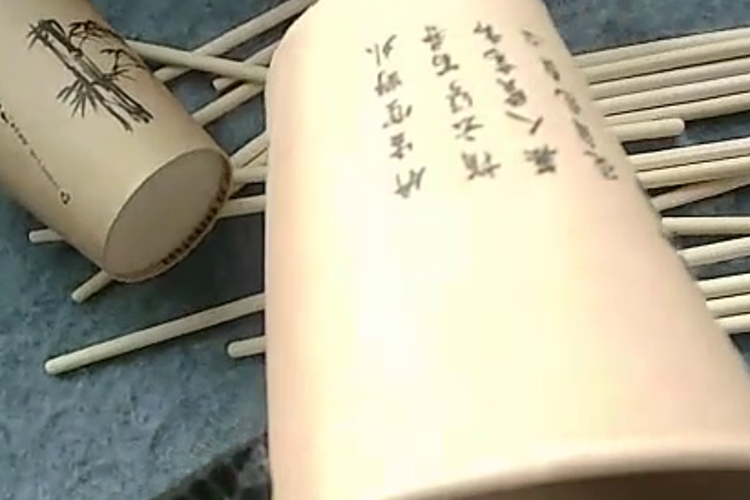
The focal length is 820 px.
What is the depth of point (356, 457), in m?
0.100
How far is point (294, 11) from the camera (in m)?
0.298
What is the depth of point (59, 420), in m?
0.303
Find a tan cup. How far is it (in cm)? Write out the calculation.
Location: (15, 75)
Edges: (9, 191), (127, 47)
Span in pixels = √((127 - 9)² + (191 - 47)²) = 186 px
Actual span ≈ 5.8 cm
Distance from the camera = focal length × actual span / span in pixels = 820 × 5.8 / 186 = 25.6 cm
